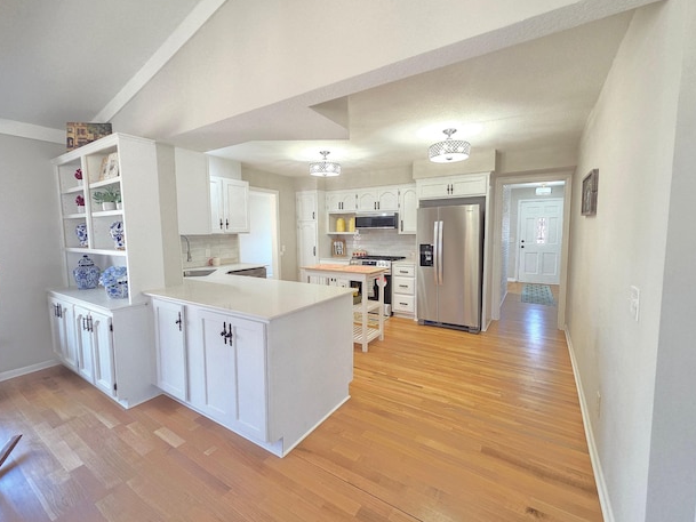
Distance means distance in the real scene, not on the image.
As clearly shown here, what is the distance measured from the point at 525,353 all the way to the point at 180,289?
3.56 m

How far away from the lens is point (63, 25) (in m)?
1.97

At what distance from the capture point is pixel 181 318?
7.21 ft

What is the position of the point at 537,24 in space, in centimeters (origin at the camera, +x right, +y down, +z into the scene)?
(67, -83, 103)

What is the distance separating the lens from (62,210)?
3127 mm

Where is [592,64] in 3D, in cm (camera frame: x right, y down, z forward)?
(155, -124, 186)

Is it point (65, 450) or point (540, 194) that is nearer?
point (65, 450)

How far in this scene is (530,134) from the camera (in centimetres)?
321

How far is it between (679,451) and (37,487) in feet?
9.52

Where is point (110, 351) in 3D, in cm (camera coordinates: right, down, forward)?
(-181, 69, 234)

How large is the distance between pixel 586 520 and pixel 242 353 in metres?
1.95

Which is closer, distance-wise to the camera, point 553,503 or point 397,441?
point 553,503

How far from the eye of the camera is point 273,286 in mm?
2613

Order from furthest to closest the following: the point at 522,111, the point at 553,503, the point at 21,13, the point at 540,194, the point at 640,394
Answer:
the point at 540,194 → the point at 522,111 → the point at 21,13 → the point at 553,503 → the point at 640,394

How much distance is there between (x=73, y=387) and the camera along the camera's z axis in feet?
8.92

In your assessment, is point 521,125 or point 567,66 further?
point 521,125

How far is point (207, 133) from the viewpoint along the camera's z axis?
2253 millimetres

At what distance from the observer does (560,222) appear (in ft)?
23.0

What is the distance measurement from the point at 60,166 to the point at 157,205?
1514mm

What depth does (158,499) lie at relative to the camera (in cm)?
159

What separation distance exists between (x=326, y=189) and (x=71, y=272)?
3.74 metres

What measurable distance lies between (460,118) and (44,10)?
3.06m

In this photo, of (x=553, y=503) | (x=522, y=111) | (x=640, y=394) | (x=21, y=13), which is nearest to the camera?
(x=640, y=394)
